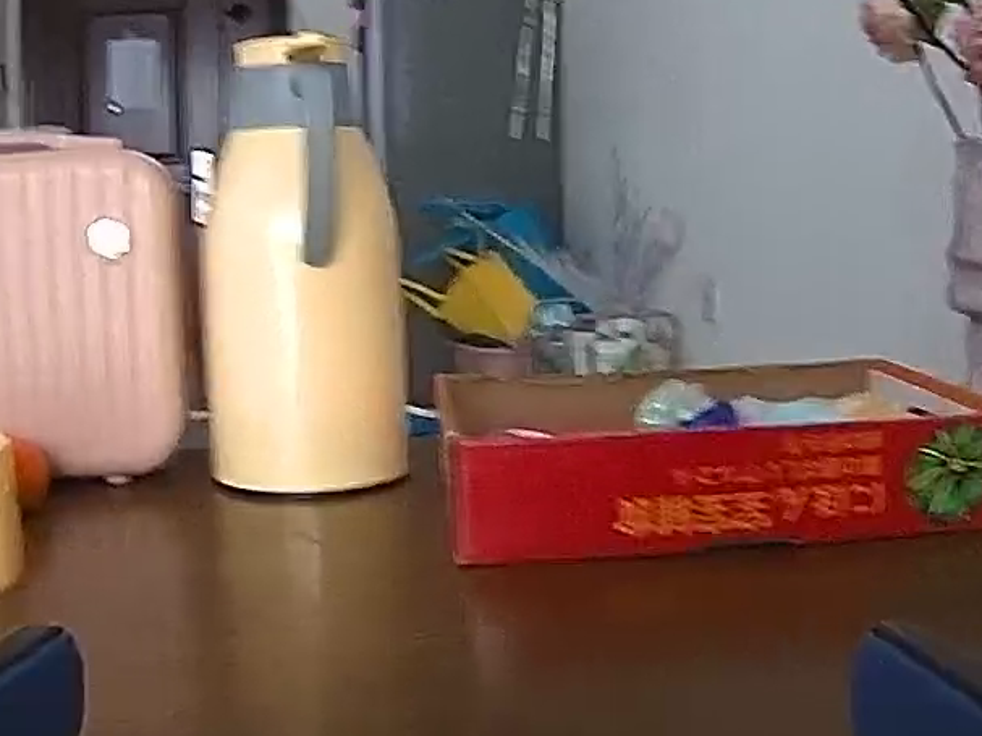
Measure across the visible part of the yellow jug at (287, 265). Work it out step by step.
Real size ≈ 13.7 cm
Edges: (200, 269), (399, 261)
Apparent size = √((399 − 200)² + (269 − 261)²) = 199 px
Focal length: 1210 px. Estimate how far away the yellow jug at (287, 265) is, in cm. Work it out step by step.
Distance = focal length × real size / apparent size = 1210 × 13.7 / 199 = 83.3 cm
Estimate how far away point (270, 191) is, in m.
0.792
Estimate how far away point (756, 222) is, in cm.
210.5
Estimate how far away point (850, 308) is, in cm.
175.7
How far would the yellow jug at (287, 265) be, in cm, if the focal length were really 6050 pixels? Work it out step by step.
Distance = focal length × real size / apparent size = 6050 × 13.7 / 199 = 416.5 cm
